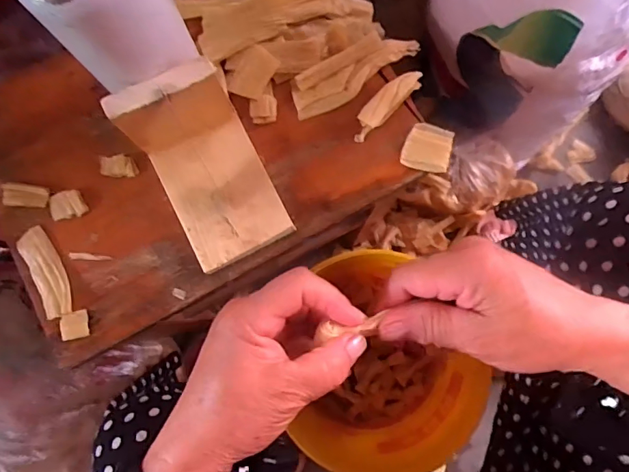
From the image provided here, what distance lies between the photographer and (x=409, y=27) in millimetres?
907

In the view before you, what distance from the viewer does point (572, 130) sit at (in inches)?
31.92

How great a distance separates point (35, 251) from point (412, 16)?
2.565 ft

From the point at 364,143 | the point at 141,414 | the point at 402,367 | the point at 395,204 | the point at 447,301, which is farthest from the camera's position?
the point at 395,204

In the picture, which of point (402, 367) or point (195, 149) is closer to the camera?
point (195, 149)

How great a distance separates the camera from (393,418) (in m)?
0.692

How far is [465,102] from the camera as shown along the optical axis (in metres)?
0.699

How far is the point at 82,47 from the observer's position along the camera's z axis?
28.4 cm

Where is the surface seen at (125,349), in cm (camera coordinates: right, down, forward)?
(-20.3, 12.1, 51.6)

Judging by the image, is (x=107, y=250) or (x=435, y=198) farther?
(x=435, y=198)

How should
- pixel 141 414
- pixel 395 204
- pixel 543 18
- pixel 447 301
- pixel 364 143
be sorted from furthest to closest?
pixel 395 204 → pixel 543 18 → pixel 364 143 → pixel 141 414 → pixel 447 301

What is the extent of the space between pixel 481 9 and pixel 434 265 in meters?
0.361

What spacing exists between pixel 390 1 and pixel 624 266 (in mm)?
725

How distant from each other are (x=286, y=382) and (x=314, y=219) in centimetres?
16.5

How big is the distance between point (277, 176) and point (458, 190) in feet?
1.420

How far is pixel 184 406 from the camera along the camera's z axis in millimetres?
249

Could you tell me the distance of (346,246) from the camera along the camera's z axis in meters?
0.789

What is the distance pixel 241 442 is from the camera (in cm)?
24.2

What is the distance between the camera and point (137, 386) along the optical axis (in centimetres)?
43.8

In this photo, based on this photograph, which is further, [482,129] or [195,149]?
[482,129]

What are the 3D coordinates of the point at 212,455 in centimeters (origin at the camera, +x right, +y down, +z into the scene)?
(-5.1, 10.9, 23.9)

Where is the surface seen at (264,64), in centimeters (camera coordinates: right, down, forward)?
(-4.0, -13.9, 39.0)

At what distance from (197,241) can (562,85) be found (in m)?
0.477
